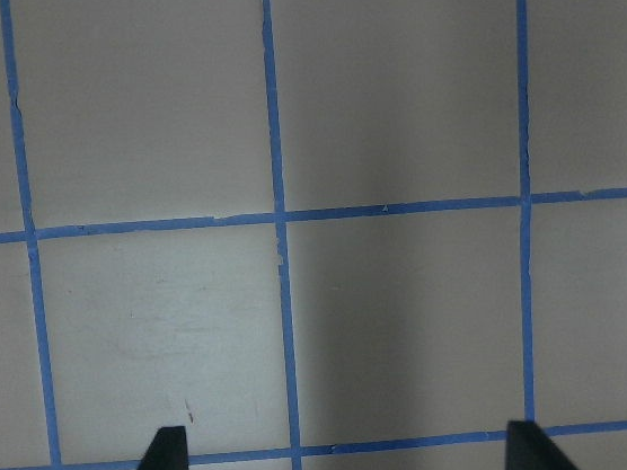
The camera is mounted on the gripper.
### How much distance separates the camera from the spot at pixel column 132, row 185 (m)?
0.496 m.

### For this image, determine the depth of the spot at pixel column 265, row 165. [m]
0.500 m.

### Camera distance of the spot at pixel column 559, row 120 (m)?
0.509 m.

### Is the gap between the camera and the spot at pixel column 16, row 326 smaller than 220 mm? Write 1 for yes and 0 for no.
0

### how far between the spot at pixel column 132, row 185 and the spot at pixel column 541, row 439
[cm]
44.3 cm.

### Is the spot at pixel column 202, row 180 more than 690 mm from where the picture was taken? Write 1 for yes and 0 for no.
0

